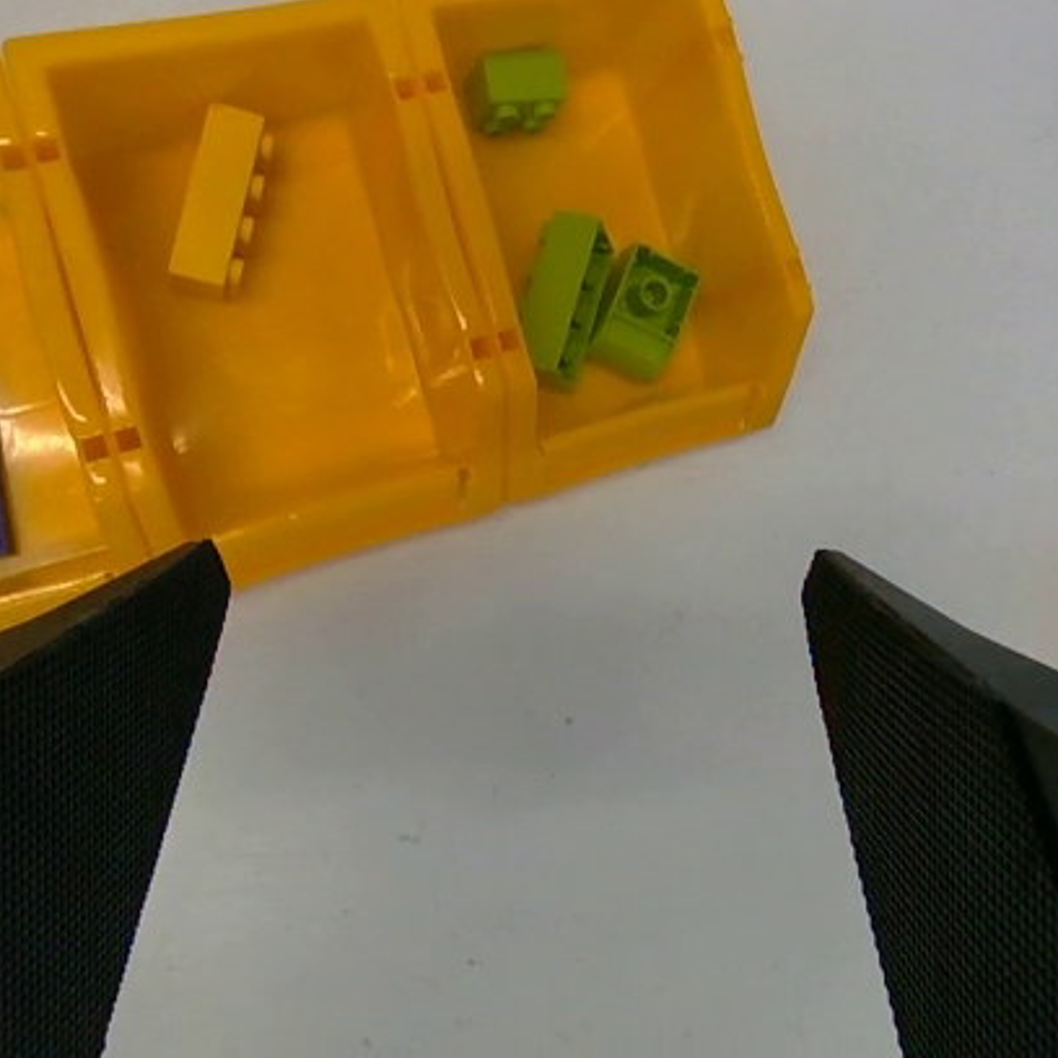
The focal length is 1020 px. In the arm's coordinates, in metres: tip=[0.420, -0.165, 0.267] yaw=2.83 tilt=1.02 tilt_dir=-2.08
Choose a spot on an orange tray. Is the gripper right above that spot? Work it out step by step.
Orange tray: pixel (348, 527)
Where the gripper would land: (348, 552)
Offset right in the image ≈ -0.001 m
Offset up in the image ≈ 0.009 m
Image right, in the arm's axes = (cos(yaw), sin(yaw)) = (cos(2.83), sin(2.83)) = (-0.952, 0.307)
Image up, in the arm's axes = (-sin(yaw), cos(yaw)) = (-0.307, -0.952)
Move = offset right · image right + offset up · image up = -0.001 · (-0.952, 0.307) + 0.009 · (-0.307, -0.952) = (-0.002, -0.009) m
New position = tip + move = (0.420, -0.165) + (-0.002, -0.009) = (0.418, -0.174) m
Distance to move = √((-0.002)² + (-0.009)²) = 0.009 m
Lined up (within 0.02 m)? 0.009 < 0.02, so yes
